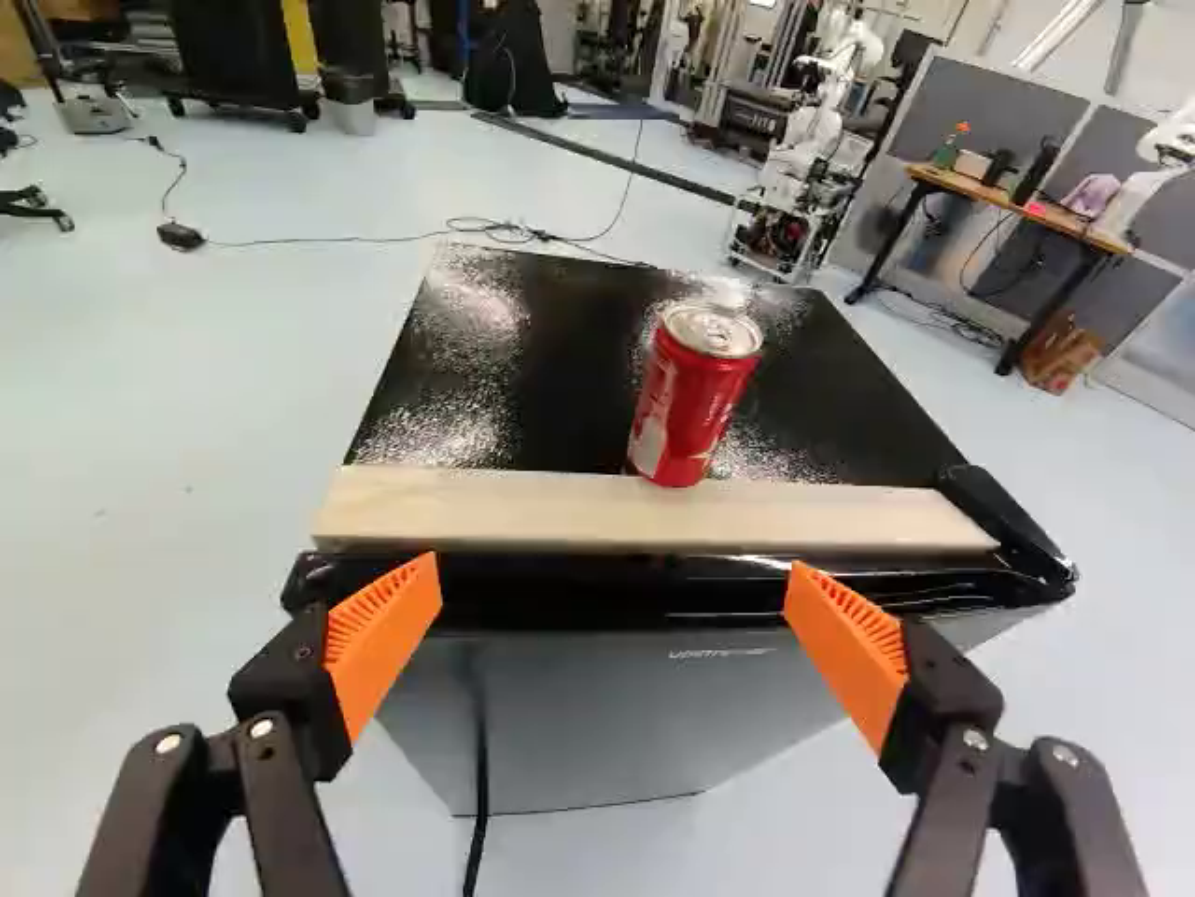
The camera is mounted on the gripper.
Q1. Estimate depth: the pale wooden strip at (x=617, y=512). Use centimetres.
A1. Its depth is about 27.2 cm.

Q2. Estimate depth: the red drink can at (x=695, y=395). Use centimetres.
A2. Its depth is about 23.6 cm.

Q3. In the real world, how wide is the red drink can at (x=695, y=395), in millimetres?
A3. I'd put it at 52 mm.

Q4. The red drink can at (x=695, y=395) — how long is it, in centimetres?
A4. It comes to about 11.0 cm.

